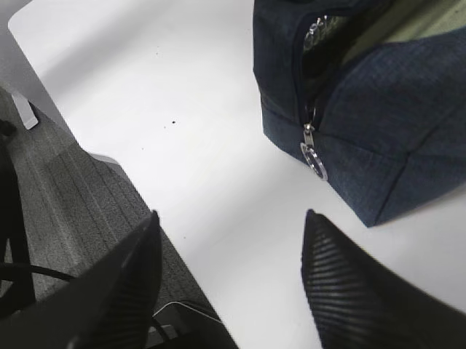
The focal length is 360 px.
Tool tip moves 1.4 inches along its heading. Still short of the bag seen at (x=369, y=112) afterwards? (yes/no) Answer: Yes.
left or right for the bag seen at (x=369, y=112)
Tell me briefly. Answer: From what I can see, right.
